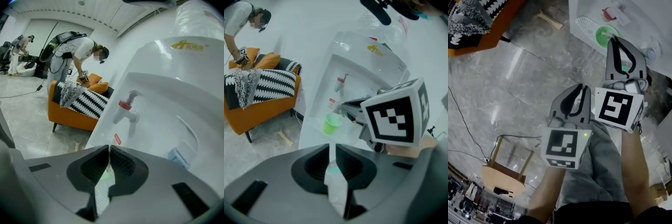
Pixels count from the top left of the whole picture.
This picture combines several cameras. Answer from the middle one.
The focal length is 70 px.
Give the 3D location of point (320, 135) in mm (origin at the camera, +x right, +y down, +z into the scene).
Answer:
(-87, 135, 353)

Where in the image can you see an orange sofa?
[259, 102]

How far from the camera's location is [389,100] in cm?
5.9

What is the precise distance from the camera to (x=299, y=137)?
629mm

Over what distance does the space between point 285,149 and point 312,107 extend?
54.3 cm

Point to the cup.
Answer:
(332,124)

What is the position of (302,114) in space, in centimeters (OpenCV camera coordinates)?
(-40.2, 3.4, 74.1)

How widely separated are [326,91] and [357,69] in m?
0.144

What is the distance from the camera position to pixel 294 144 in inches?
21.82

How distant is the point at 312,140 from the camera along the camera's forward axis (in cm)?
39.2

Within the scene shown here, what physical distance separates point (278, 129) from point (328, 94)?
2.258 ft

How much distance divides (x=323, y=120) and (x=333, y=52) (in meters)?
0.289

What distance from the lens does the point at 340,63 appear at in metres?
0.192

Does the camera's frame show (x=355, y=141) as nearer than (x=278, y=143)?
Yes

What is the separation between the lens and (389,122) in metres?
0.066

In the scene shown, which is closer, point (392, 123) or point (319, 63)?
point (392, 123)

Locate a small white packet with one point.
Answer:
(336, 189)

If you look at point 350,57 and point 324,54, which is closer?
point 350,57

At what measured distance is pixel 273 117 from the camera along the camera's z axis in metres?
0.586

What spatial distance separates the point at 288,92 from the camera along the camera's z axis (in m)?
0.442
